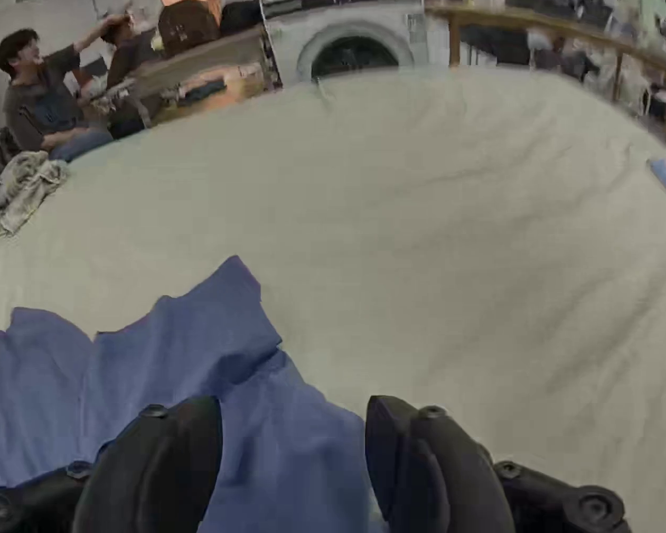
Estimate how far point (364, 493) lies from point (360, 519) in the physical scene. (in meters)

~0.015 meters

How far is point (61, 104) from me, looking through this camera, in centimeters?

Approximately 97.1 centimeters.

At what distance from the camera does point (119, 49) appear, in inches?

The camera is 37.1 inches from point (119, 49).

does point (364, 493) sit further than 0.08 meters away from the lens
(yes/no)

yes

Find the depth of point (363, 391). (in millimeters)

178 millimeters or so.

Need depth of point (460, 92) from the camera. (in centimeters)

Somewhere near 49.8 centimeters.

